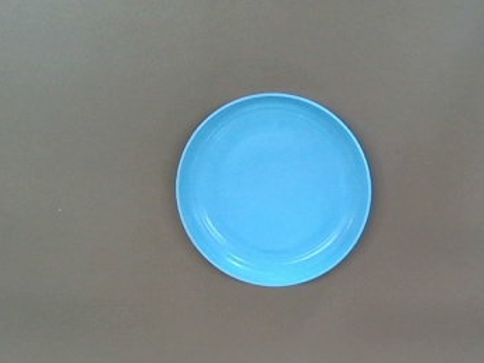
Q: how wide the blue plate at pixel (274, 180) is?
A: roughly 0.20 m
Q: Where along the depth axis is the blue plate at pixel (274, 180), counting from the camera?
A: roughly 0.57 m
